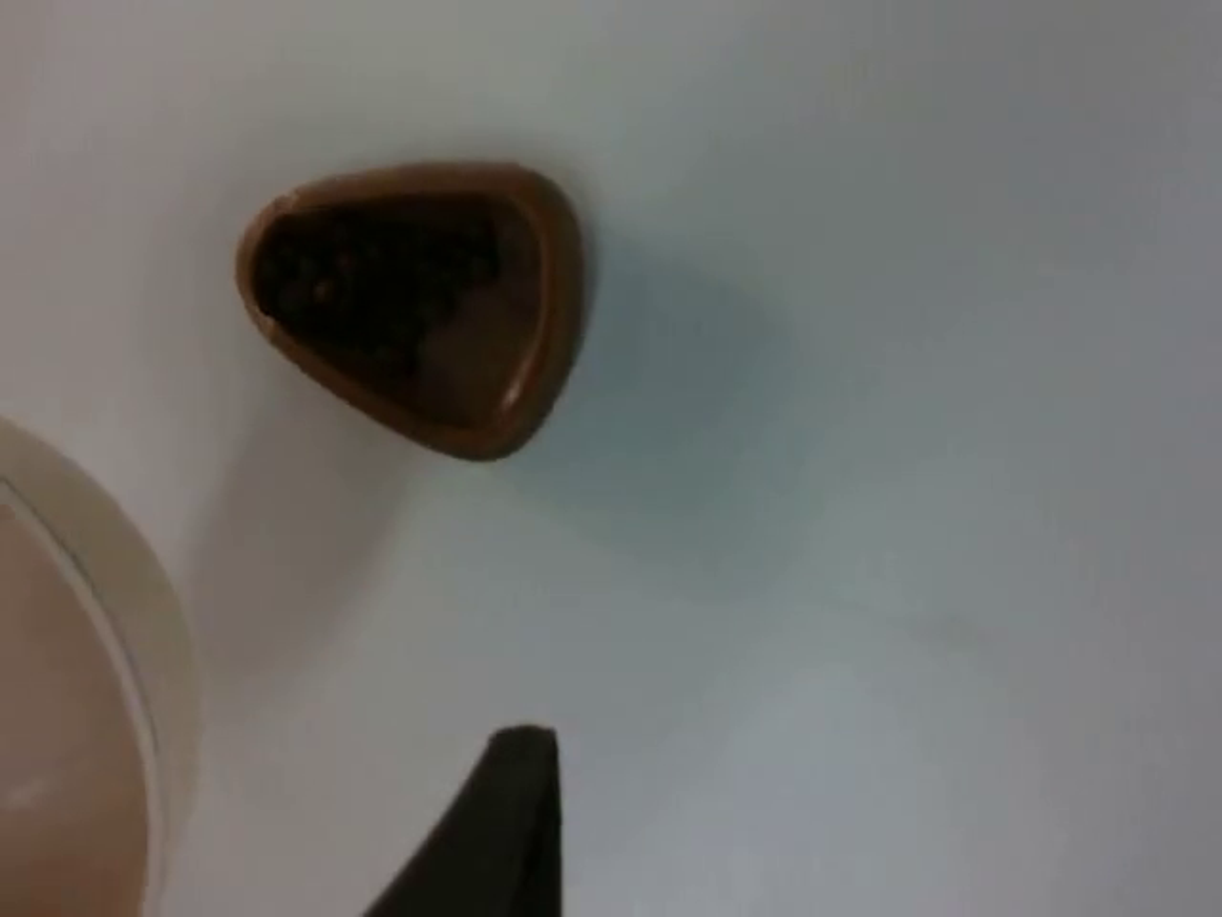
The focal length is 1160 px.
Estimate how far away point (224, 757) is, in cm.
34.7
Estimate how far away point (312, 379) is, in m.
0.34
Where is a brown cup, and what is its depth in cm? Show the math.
Position in the image: (485, 383)
Opposite edges: (249, 312), (581, 312)
Size in pixels = 581 - 249 = 332 px
Real size ~ 9.0 cm
Depth = focal length * real size / size in pixels = 1160 * 9.0 / 332 = 31.4 cm
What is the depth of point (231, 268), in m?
0.34
